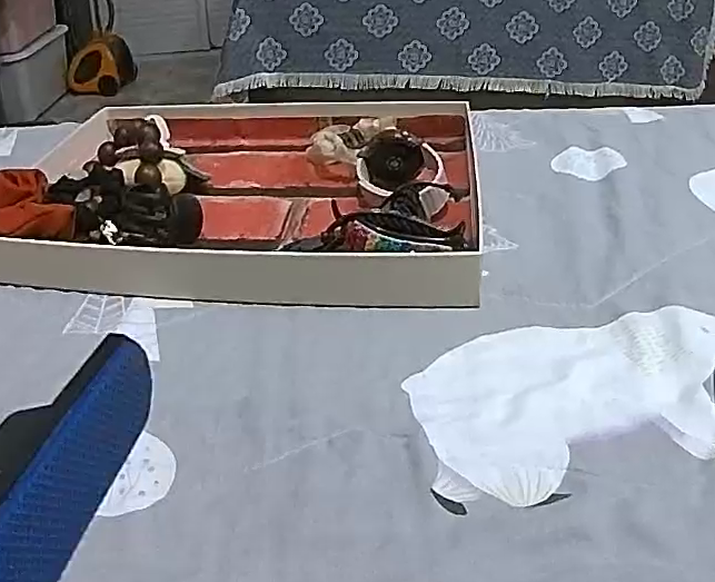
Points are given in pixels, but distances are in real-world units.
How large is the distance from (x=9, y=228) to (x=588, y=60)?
5.185 ft

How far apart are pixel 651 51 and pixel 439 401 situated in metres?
1.637

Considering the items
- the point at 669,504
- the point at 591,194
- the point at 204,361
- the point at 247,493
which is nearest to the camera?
the point at 669,504

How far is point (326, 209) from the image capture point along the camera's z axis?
18.67 inches

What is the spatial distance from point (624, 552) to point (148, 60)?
371.9 centimetres

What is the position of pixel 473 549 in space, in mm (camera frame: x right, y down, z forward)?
(41, 99, 244)

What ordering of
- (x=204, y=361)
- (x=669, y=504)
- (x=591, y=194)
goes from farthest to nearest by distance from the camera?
1. (x=591, y=194)
2. (x=204, y=361)
3. (x=669, y=504)

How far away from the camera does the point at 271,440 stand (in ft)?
0.988

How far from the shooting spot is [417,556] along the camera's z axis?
0.244 meters

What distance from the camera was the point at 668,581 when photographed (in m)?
0.215

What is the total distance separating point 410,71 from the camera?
1.635 m

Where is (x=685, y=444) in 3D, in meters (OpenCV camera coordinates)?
(0.137, 0.072, 0.267)

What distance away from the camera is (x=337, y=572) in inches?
9.47

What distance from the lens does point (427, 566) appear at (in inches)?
9.44

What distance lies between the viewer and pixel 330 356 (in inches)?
13.64

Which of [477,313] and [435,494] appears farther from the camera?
[477,313]

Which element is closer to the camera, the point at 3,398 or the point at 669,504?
the point at 669,504

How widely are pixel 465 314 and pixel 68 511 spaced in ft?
0.975

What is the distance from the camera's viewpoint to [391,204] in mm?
426

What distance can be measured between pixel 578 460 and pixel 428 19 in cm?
148.7

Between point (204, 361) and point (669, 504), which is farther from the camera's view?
point (204, 361)

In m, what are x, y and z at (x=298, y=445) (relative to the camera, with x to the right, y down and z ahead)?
(-0.026, 0.068, 0.297)

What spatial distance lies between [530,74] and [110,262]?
4.880 ft
